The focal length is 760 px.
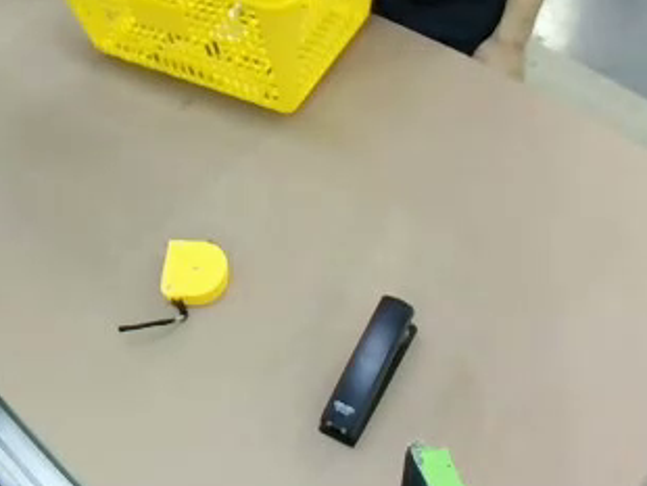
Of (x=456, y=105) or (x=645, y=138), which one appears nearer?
(x=456, y=105)

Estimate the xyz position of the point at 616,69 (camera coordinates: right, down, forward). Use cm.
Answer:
(90.2, -51.1, 214.5)

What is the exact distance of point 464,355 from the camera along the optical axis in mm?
630

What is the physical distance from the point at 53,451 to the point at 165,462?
0.100 meters

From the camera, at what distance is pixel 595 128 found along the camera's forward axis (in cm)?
76.1

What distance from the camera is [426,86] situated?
80.5 centimetres

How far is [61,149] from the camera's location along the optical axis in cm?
78.7

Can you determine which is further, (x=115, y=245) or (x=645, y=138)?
(x=645, y=138)

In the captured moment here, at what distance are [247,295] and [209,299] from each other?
35 millimetres

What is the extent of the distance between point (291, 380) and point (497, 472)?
18.7 centimetres

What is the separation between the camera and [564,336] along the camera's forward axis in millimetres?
634

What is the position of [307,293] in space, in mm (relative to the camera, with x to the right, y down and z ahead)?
(-13, 44, 670)

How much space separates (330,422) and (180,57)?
1.398ft

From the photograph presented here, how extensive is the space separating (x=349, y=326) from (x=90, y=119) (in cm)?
38.5

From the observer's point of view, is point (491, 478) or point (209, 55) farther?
point (209, 55)

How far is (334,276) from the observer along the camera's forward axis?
679 mm

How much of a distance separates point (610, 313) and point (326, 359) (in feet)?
0.842

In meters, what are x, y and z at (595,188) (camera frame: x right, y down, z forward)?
(0.272, -0.052, 0.719)

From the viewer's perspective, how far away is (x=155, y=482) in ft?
1.895

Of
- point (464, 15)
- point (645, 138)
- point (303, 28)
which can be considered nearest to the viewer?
point (303, 28)

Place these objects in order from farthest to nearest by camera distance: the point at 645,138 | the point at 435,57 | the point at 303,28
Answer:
the point at 645,138 > the point at 435,57 > the point at 303,28

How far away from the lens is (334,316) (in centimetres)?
65.6

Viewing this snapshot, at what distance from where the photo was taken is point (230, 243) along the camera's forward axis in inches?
27.72
